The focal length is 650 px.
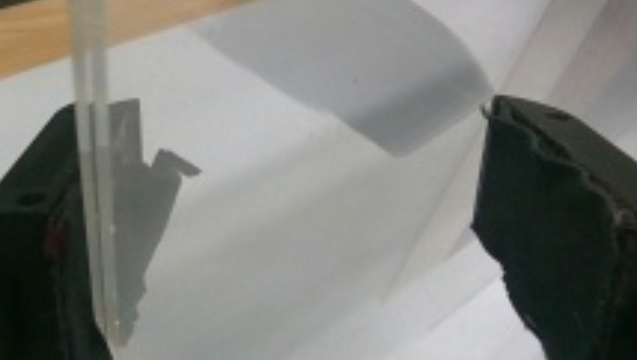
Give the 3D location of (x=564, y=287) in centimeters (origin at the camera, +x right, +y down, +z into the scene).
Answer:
(3.1, 1.3, 8.7)

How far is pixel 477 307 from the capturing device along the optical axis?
0.757 ft

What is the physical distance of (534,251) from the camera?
0.307ft

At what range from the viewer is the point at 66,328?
0.231 feet

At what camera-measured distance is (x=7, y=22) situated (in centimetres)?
34.1

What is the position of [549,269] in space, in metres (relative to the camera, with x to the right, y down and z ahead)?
(0.030, 0.012, 0.090)

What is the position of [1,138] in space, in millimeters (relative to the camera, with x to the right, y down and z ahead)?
(-131, -17, 253)

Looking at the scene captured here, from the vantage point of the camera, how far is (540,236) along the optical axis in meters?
0.092

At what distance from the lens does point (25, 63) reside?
1.043 ft

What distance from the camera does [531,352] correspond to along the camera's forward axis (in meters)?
0.222

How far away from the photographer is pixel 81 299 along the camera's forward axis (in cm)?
7.4

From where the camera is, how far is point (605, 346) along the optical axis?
0.265ft
